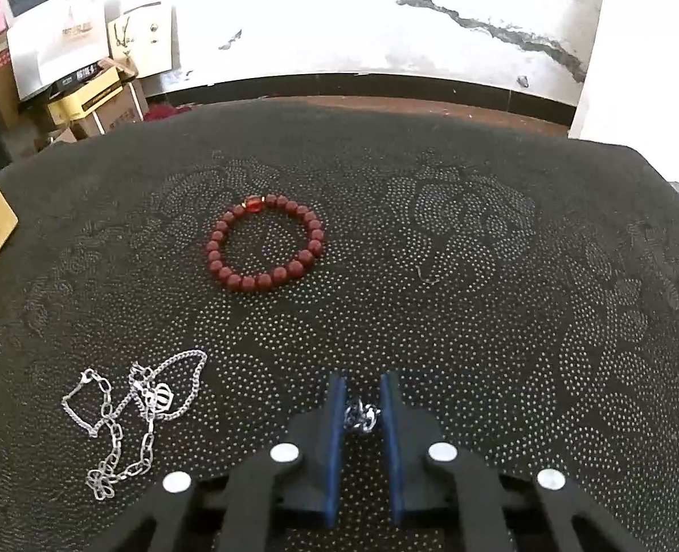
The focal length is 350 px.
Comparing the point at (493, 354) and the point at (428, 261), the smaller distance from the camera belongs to the point at (493, 354).
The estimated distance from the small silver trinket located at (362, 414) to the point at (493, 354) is 6 centimetres.
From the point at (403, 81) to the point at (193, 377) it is 143 centimetres.
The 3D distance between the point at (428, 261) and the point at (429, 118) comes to 16 centimetres.
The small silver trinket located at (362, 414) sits 12 centimetres from the camera.
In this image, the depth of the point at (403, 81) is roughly 125 centimetres.
